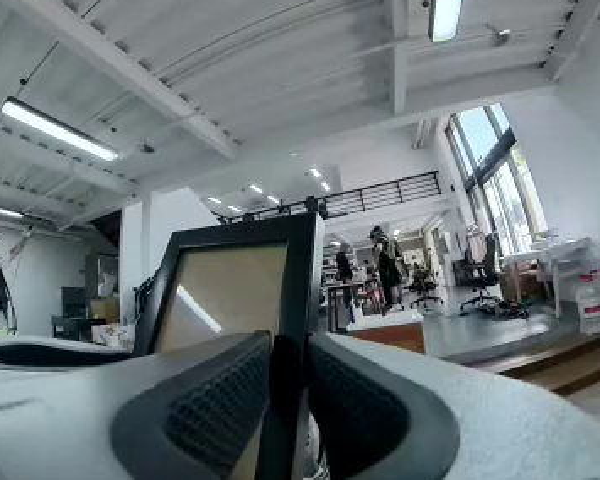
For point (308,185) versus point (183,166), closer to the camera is point (183,166).
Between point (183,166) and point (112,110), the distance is 1.2 meters.
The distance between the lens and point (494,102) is 2.1 meters.
